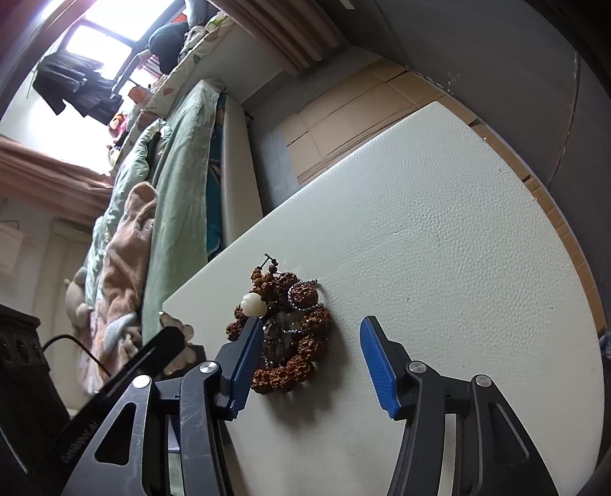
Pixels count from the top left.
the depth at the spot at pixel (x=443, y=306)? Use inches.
4.4 inches
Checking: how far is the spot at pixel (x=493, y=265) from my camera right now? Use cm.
9.9 centimetres
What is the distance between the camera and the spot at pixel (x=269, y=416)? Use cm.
15.9 centimetres
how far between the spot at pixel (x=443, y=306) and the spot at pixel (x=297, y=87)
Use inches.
57.1 inches
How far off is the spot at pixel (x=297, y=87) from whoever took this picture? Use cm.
109.9 centimetres
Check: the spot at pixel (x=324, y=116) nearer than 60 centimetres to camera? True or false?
false
